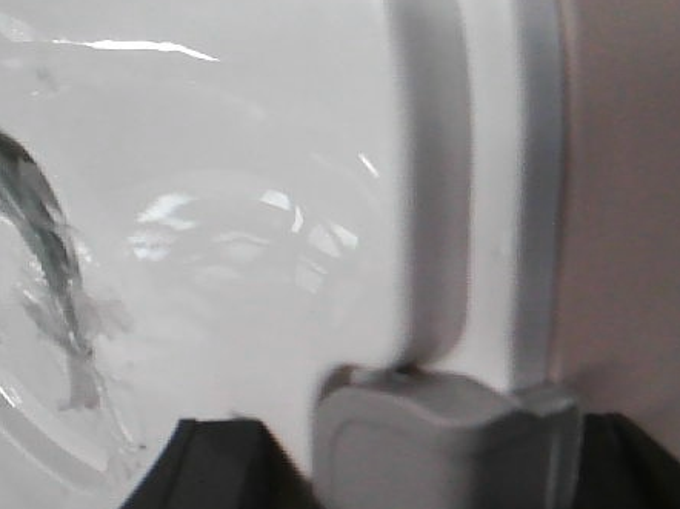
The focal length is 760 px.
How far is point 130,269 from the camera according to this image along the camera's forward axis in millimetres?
126

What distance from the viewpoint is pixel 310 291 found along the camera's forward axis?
0.10 m

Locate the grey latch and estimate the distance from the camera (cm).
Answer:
[437, 503], 8.3 cm

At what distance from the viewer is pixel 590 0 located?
7.8cm

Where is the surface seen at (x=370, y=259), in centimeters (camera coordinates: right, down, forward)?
(0.3, 0.1, 8.8)

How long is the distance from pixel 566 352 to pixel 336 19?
48mm

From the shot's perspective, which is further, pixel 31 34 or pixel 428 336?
pixel 31 34

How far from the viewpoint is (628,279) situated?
9.4 cm

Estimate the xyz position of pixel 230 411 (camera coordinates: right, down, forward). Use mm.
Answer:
(-17, 24, 117)

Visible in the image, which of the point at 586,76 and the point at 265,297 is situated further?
the point at 265,297

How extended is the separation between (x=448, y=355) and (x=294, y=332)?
22 millimetres

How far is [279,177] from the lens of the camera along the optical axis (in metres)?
0.10

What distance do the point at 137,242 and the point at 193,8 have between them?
0.04 meters

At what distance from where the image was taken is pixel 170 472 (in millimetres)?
96

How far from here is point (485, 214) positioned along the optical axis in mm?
85

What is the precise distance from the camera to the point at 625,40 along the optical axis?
0.08 m

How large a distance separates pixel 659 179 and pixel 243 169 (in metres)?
0.05

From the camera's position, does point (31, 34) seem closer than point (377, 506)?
No

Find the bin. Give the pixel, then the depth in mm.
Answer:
(208, 146), 102 mm
